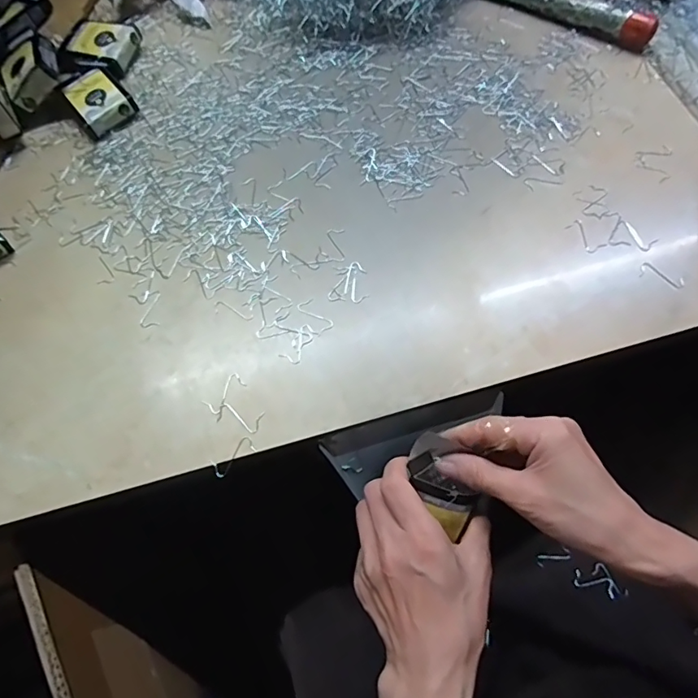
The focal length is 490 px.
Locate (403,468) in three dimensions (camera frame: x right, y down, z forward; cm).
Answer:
(3.7, 8.0, 33.2)

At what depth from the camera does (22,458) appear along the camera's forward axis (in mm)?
371

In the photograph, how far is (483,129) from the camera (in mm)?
482

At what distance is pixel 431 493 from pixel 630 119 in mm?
416

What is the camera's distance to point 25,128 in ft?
1.65

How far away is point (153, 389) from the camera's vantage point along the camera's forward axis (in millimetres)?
387

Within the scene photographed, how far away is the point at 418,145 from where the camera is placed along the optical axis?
477mm

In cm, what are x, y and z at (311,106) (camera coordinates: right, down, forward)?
(-3.8, -25.0, 50.4)

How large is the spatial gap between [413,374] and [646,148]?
1.040 feet

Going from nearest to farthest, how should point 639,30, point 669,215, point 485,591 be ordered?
1. point 485,591
2. point 669,215
3. point 639,30

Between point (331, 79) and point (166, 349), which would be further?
point (331, 79)

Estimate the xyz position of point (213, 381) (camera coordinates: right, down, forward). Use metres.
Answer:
(-0.108, 0.026, 0.390)

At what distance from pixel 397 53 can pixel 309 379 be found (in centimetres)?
37.9

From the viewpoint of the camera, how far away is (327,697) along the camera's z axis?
0.48m

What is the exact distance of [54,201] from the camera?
1.533 feet

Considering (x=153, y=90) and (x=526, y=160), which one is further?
(x=153, y=90)

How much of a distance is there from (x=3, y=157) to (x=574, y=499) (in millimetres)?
594

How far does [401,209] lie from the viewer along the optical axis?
449 mm

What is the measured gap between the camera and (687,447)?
81.7cm

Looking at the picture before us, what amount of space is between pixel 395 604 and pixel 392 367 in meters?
0.17

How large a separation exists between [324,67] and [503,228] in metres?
0.27

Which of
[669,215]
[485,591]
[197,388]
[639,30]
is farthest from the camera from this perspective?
[639,30]

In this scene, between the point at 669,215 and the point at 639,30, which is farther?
the point at 639,30
